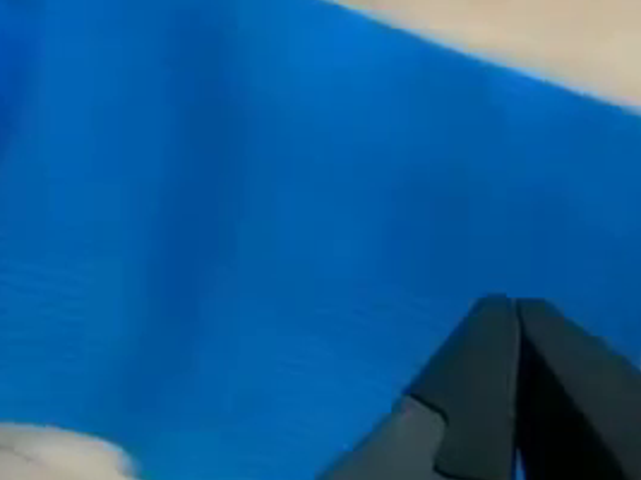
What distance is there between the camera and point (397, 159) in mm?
152

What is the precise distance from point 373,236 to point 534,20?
53 millimetres

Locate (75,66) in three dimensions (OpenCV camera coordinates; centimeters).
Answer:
(-4.8, -3.5, 16.3)

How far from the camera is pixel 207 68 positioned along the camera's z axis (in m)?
0.16

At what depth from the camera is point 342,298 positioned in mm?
158

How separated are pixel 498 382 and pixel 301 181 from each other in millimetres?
87

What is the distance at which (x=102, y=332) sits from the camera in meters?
0.17

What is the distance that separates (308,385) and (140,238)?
0.148ft

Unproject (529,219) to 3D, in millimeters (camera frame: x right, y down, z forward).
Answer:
(41, -4, 147)

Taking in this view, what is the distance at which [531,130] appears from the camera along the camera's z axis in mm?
145

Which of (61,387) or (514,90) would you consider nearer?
(514,90)

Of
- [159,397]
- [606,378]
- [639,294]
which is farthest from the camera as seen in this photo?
[159,397]

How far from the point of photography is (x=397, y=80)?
0.15m

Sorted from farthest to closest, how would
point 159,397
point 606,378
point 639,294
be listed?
point 159,397, point 639,294, point 606,378

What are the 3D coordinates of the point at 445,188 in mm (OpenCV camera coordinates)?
(25, -10, 151)

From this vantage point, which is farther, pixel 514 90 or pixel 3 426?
pixel 3 426

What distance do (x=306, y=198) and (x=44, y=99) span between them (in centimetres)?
5.6

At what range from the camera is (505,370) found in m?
0.08

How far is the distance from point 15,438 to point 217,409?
4.6 centimetres

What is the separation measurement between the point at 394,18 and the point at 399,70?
1.1cm

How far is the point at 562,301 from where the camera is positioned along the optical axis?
147mm

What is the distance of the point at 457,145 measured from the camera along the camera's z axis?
149 millimetres

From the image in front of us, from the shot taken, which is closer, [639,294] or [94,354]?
[639,294]
